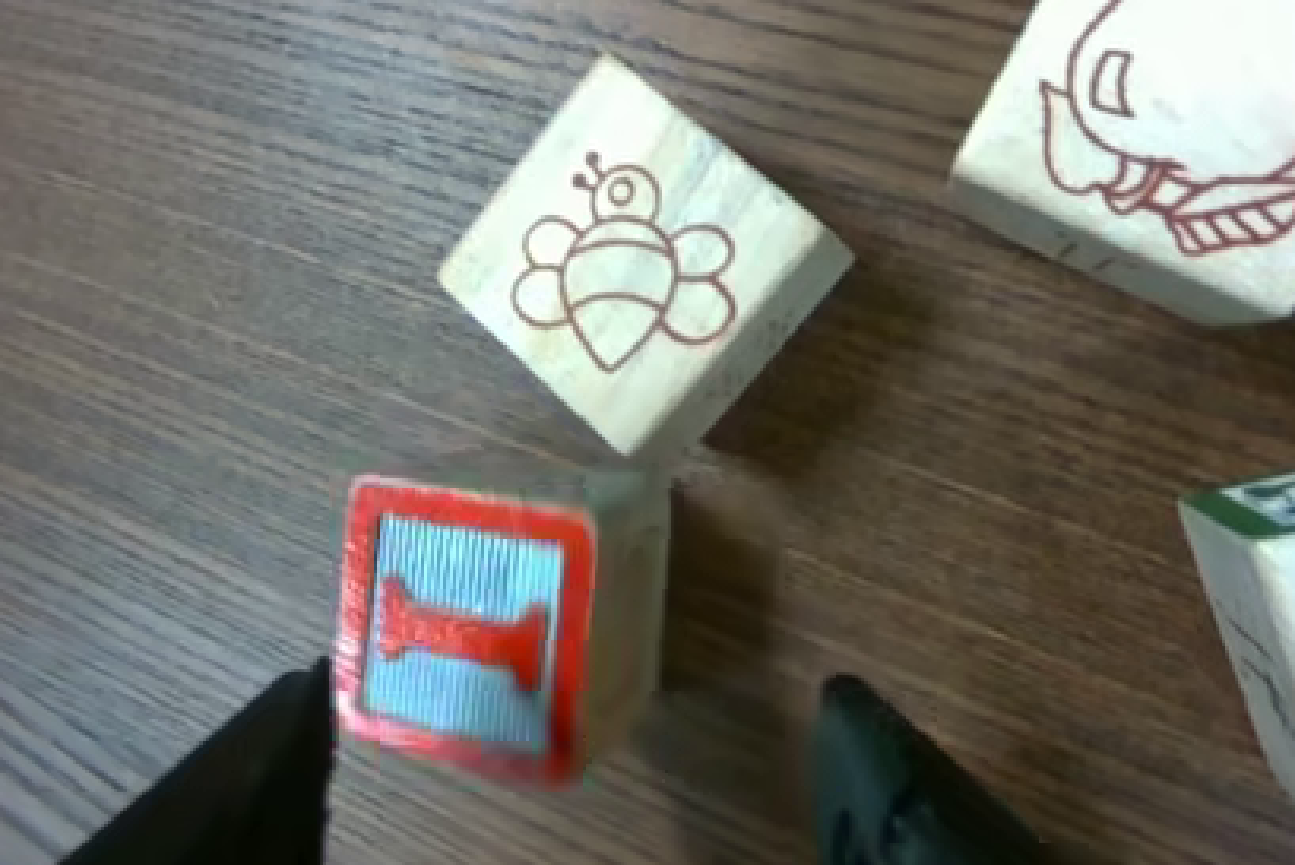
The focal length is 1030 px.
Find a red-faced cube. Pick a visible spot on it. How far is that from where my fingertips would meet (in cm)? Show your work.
Where the fingertips would meet: pixel (570, 724), depth ~ 9.5 cm
Red-faced cube: pixel (501, 575), depth ~ 10.8 cm
Forward = object depth - fingertip depth = 10.8 - 9.5 = 1.3 cm
Right of the fingertips ~ -0.7 cm
Down from the fingertips ~ -1.1 cm
Total distance = sqrt(forward**2 + right**2 + down**2) = sqrt(1.3**2 + (-0.7)**2 + (-1.1)**2) = 1.8 cm
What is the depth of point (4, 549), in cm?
17.3
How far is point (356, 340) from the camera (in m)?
0.149
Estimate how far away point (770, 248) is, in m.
0.098
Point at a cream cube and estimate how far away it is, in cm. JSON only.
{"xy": [1233, 52], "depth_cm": 8.4}
